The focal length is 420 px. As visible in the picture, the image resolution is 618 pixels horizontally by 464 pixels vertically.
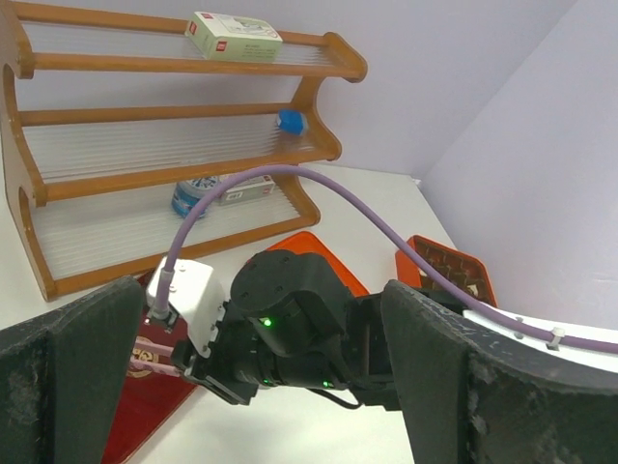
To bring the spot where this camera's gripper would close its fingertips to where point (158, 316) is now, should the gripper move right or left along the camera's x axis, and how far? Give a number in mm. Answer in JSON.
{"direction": "left", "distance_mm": 98}

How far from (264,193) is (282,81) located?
21.0 centimetres

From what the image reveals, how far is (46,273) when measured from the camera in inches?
19.69

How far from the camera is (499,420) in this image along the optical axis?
7.2 cm

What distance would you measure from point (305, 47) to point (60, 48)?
375 millimetres

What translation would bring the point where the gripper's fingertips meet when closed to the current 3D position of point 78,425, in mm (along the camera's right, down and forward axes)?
(-38, 29, -52)

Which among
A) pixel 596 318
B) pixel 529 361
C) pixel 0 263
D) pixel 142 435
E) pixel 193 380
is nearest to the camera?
pixel 529 361

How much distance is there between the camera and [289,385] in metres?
0.341

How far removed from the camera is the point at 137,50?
44.9 centimetres

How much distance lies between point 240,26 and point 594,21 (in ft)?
2.349

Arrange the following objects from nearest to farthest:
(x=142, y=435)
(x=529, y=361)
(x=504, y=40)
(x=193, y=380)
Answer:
(x=529, y=361) < (x=193, y=380) < (x=142, y=435) < (x=504, y=40)

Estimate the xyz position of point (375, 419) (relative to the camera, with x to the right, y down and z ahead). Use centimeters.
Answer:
(9.7, 27.6, 62.1)

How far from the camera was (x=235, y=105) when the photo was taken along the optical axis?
0.698 meters

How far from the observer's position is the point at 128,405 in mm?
478

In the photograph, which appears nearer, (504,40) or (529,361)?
(529,361)

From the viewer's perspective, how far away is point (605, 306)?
798 mm

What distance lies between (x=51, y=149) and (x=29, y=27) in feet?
0.459

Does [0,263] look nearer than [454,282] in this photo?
Yes

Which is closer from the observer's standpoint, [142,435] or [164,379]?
[142,435]

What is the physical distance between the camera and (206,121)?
0.655 metres

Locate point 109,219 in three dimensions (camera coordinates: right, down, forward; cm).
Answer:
(-31.2, -1.9, 62.8)

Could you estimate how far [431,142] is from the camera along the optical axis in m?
1.060

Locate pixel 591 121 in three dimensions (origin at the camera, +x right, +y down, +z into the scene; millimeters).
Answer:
(535, -210, 830)

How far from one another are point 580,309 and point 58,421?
37.24 inches

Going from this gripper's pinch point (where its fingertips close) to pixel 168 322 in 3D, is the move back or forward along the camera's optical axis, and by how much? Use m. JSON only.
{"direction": "forward", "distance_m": 0.172}

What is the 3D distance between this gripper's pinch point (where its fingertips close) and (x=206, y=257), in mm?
544

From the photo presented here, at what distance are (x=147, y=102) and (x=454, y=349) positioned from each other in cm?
73.6
